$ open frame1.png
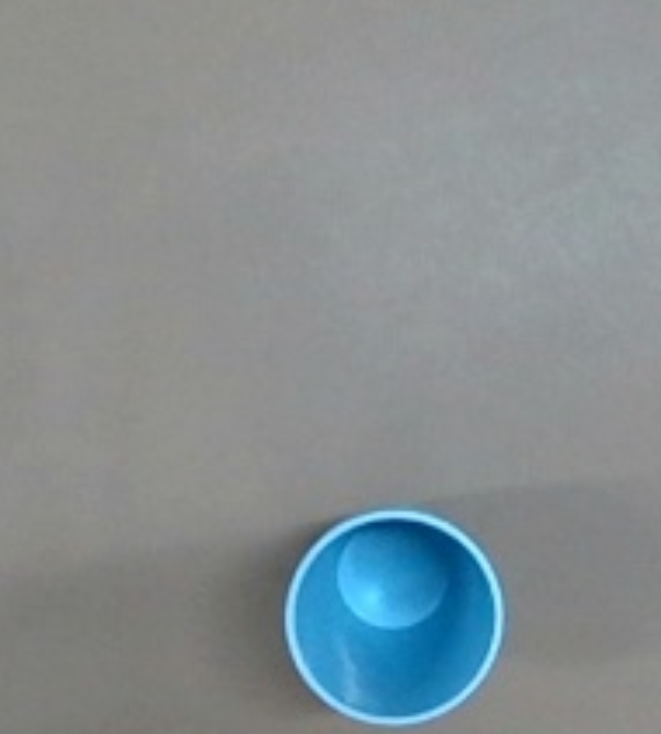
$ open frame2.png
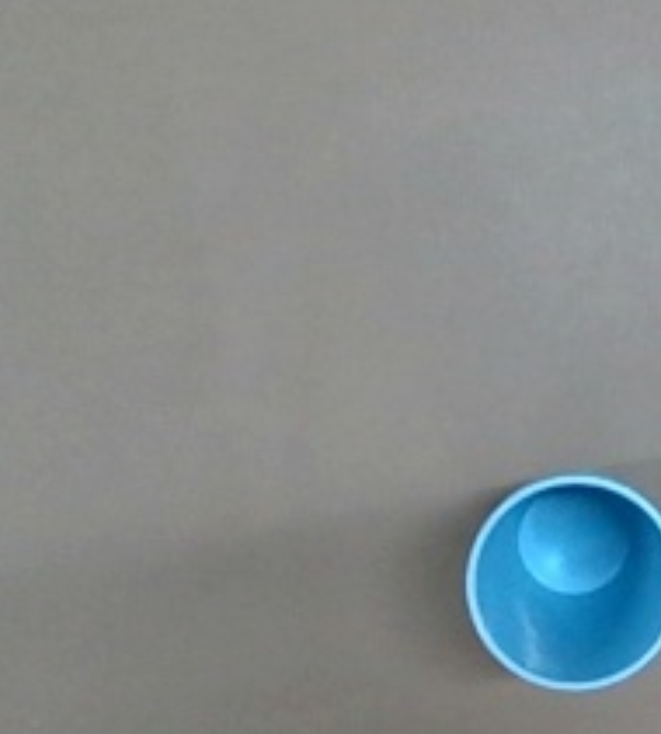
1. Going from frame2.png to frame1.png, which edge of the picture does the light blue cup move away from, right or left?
right
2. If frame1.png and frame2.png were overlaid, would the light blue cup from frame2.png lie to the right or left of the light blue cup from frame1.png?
right
